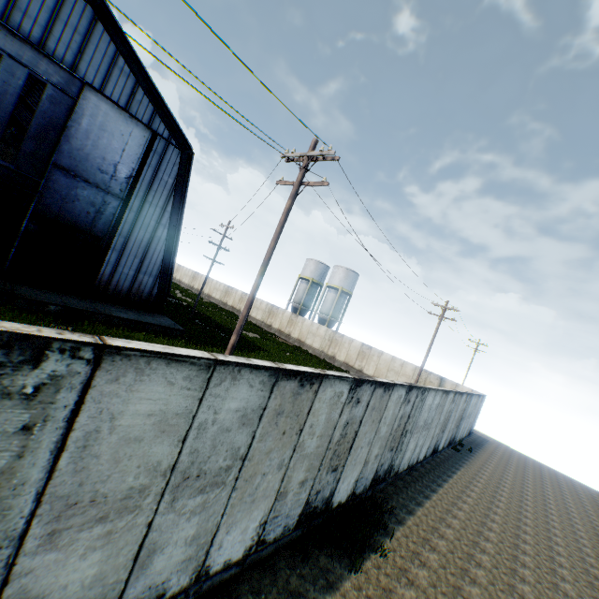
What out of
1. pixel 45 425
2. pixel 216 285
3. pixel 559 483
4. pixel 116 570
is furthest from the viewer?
pixel 216 285

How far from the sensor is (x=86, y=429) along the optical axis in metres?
2.69

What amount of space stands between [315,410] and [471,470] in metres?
16.0

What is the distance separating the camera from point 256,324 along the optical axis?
42969 millimetres

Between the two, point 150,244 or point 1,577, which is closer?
point 1,577

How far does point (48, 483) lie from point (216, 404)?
5.37ft

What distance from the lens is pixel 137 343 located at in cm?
293

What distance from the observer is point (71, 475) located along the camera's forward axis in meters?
2.71

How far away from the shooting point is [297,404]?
5020mm

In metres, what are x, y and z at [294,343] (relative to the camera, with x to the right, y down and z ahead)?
(-0.65, 5.54, 38.09)

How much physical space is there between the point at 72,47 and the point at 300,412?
20.2m

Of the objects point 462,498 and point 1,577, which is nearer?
point 1,577

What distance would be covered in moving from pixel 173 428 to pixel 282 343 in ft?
96.6

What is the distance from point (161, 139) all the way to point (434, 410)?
2097cm

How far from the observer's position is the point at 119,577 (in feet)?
11.1

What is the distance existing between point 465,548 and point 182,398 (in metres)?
10.3

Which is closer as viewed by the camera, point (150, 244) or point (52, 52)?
point (52, 52)

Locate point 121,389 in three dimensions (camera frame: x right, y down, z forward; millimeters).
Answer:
(-1678, 850, 2818)

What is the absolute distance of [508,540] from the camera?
10.3m

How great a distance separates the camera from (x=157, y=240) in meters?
19.7

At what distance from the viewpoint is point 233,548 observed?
4.83m

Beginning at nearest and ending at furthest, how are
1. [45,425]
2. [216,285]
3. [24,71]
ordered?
[45,425] < [24,71] < [216,285]

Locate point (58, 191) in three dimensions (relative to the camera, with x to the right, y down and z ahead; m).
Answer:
(-12.49, -5.60, 15.52)
